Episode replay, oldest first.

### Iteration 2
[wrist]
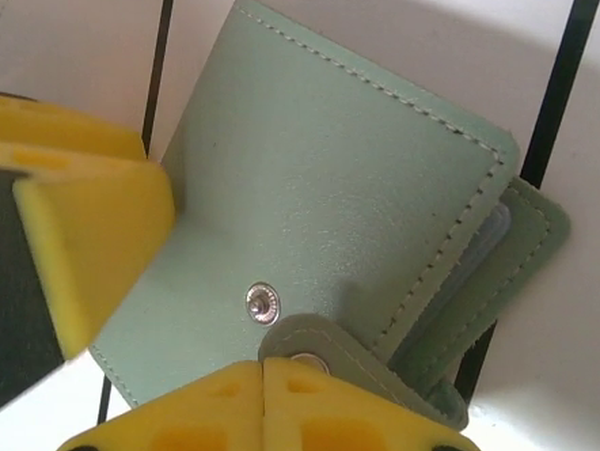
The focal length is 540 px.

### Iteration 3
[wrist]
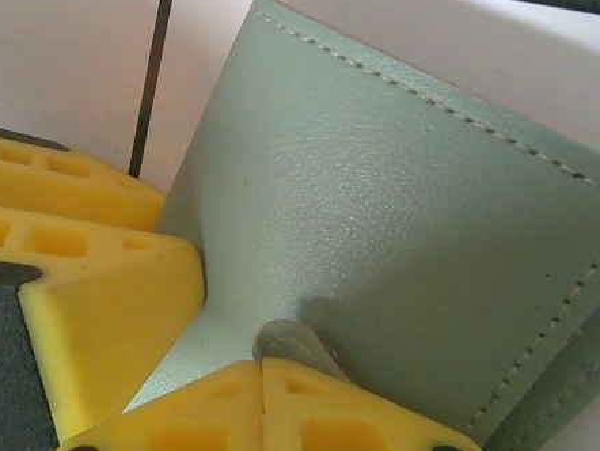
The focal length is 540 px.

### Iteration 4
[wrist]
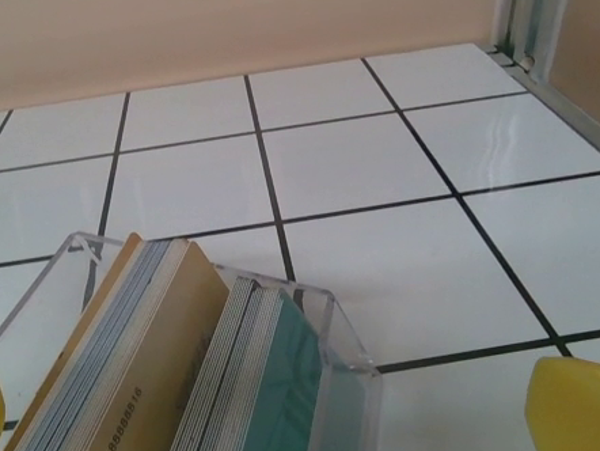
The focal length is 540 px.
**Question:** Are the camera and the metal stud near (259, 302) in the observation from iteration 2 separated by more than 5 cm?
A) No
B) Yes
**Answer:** B)

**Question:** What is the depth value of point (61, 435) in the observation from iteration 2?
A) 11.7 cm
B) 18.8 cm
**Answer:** B)

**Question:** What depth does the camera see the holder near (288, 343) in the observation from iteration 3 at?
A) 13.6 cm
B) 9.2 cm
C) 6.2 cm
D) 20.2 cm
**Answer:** B)

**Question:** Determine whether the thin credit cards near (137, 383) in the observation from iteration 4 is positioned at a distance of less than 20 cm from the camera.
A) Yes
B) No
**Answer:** A)

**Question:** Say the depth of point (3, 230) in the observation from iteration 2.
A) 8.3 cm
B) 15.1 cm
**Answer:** A)

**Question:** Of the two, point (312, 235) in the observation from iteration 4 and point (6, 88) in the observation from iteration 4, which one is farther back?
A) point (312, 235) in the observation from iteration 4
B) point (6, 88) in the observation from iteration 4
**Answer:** B)

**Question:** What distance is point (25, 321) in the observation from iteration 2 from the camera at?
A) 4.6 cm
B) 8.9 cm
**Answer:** B)

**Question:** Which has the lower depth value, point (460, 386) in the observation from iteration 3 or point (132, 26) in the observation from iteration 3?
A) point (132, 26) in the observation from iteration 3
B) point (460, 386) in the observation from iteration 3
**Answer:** B)

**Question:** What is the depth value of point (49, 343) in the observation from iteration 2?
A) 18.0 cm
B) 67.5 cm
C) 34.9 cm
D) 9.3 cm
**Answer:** D)

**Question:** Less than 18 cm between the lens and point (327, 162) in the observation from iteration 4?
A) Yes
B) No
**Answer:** B)

